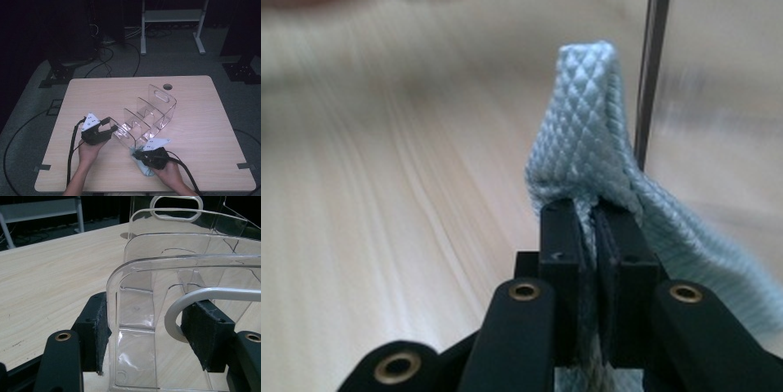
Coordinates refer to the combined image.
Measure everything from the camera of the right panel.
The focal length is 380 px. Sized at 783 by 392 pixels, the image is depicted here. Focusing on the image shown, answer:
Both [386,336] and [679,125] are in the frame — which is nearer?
[386,336]

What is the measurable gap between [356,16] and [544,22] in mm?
157

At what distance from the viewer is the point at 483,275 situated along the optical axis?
0.15m

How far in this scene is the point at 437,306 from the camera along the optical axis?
0.484ft

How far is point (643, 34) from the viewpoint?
250 millimetres

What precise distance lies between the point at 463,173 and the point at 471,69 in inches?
3.56

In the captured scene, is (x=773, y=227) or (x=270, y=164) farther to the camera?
(x=270, y=164)

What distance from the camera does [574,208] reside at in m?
0.10

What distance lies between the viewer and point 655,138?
0.19m

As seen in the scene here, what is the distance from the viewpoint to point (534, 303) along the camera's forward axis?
65 millimetres

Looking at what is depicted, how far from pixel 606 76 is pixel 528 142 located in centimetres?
10.8

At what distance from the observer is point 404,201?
0.18m

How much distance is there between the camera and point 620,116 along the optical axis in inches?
3.68

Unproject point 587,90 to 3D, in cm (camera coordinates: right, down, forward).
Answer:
(1.6, -2.5, 9.2)

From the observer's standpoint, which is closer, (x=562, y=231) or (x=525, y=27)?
(x=562, y=231)

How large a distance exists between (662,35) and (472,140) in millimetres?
146

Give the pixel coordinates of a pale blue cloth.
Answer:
[589, 134]

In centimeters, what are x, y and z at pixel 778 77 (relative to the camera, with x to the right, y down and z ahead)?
(14.4, -6.6, 20.6)
